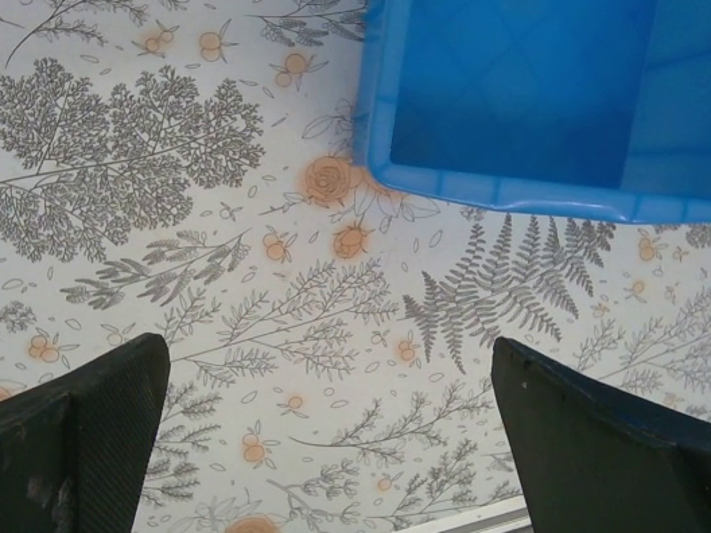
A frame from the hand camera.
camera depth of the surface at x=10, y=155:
269 mm
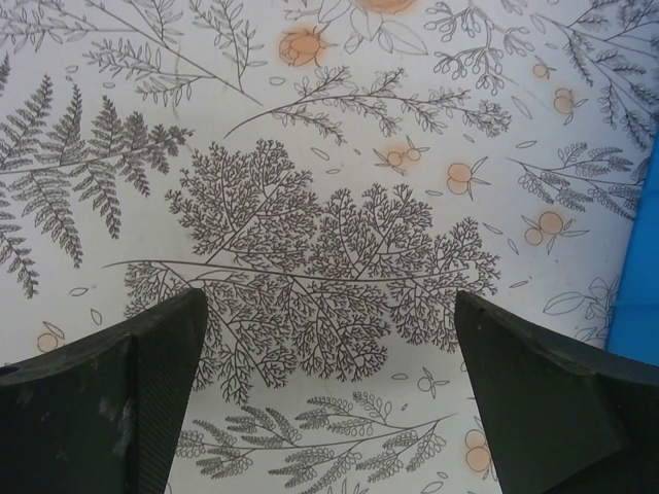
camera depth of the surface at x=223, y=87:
177 mm
